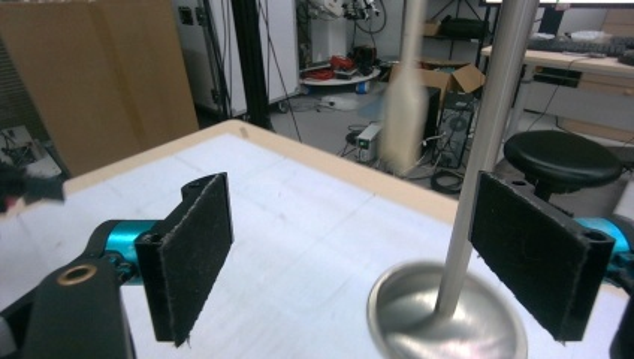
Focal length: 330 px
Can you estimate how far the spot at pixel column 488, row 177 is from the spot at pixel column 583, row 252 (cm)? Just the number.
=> 3.7
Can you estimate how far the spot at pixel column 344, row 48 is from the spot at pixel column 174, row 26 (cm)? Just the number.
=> 188.7
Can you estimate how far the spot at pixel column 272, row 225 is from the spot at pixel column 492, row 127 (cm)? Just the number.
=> 32.0
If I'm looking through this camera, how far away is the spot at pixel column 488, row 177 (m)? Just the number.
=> 0.094
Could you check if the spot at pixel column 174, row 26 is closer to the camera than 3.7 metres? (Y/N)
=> Y
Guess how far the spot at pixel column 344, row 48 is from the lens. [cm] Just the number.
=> 328.1
